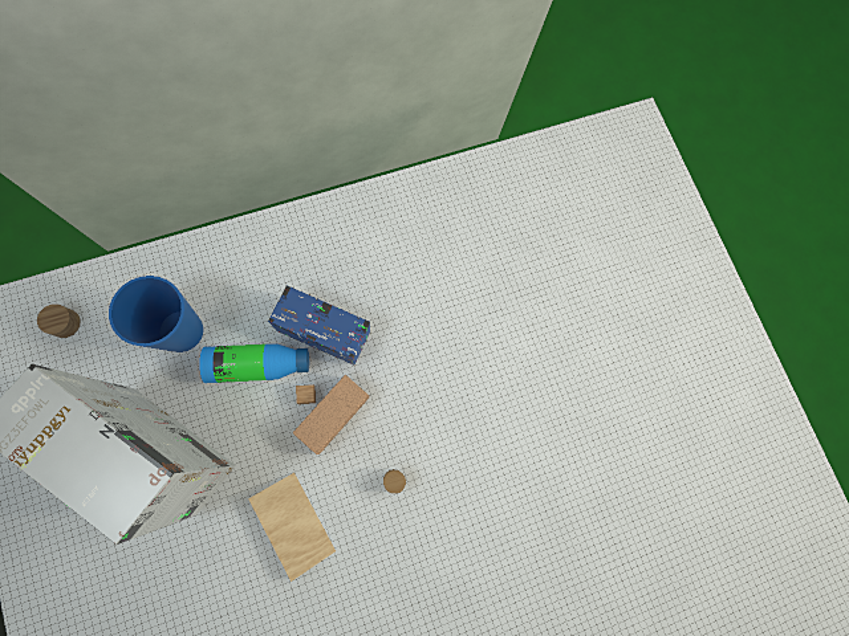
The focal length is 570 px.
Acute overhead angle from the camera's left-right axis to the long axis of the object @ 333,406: 50 degrees
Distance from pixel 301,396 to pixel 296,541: 167 millimeters
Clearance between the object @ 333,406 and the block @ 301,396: 8 millimeters
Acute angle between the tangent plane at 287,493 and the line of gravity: 70 degrees
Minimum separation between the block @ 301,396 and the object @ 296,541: 82 millimeters
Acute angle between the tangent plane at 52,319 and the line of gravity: 90 degrees
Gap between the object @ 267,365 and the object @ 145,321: 15 millimeters
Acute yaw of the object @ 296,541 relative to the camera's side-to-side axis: 59 degrees
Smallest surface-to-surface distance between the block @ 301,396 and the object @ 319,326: 44 millimeters
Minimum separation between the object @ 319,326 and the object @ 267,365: 6 millimeters
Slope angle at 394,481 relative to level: 1 degree
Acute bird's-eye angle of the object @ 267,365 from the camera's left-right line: 3 degrees
